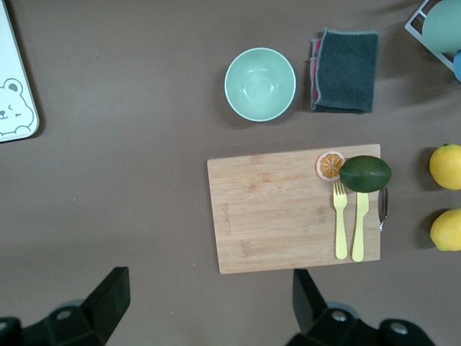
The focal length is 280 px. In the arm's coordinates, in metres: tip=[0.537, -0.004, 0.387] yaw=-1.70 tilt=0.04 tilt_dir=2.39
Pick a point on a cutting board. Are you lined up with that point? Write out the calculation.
Cutting board: pixel (292, 209)
Going straight down, the gripper lands at: (229, 175)
Error right in the picture ≈ 0.124 m
Error up in the picture ≈ -0.069 m
Picture right, in the arm's axes = (cos(yaw), sin(yaw)) = (cos(-1.70), sin(-1.70)) = (-0.129, -0.992)
Picture up, in the arm's axes = (-sin(yaw), cos(yaw)) = (0.992, -0.129)
Move = error right × picture right + error up × picture up = 0.124 × (-0.129, -0.992) + (-0.069) × (0.992, -0.129) = (-0.084, -0.114) m
Goal = tip + move = (0.537, -0.004) + (-0.084, -0.114) = (0.453, -0.118) m
Length of the move = √((-0.084)² + (-0.114)²) = 0.142 m
Lined up (within 0.02 m)? 0.142 ≥ 0.02, so no
